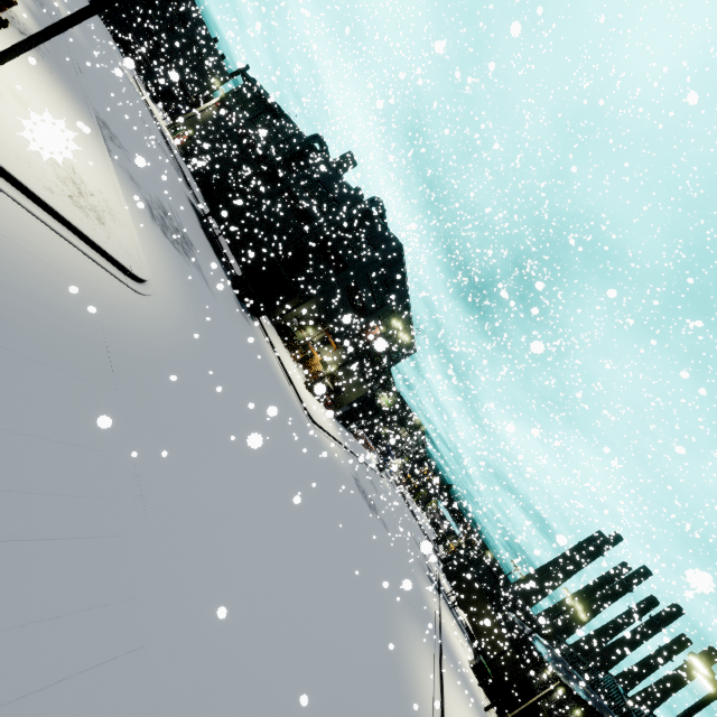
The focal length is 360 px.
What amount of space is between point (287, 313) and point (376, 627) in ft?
87.4

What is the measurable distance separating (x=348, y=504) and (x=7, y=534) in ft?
62.6

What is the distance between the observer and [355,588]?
44.5 feet

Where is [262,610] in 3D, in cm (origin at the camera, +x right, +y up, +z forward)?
(-195, -511, 728)

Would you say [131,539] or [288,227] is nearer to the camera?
[131,539]

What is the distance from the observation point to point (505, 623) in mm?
78812

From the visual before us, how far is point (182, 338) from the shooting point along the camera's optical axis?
11.6 metres

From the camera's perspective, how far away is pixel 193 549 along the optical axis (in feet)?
20.9

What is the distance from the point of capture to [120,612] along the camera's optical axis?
4469 millimetres

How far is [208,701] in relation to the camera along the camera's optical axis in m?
4.92

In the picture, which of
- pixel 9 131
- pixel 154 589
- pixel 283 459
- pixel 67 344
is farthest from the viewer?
pixel 283 459

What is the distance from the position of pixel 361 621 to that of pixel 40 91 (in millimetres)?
20535

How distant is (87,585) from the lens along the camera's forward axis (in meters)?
4.28

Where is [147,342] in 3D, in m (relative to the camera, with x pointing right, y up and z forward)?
(-5.45, 0.42, 9.25)

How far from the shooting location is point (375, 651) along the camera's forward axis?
11.8 metres

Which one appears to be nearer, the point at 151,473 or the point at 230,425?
the point at 151,473

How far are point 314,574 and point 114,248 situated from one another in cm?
1104

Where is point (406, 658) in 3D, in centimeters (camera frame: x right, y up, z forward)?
(192, -1211, 1448)

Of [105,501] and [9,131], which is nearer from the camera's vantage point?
[105,501]

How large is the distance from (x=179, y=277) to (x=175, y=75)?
32.1 ft

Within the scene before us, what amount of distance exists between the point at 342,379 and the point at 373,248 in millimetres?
14210

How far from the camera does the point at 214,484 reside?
832cm

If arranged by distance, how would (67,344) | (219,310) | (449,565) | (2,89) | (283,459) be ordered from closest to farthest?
(67,344) < (2,89) < (283,459) < (219,310) < (449,565)
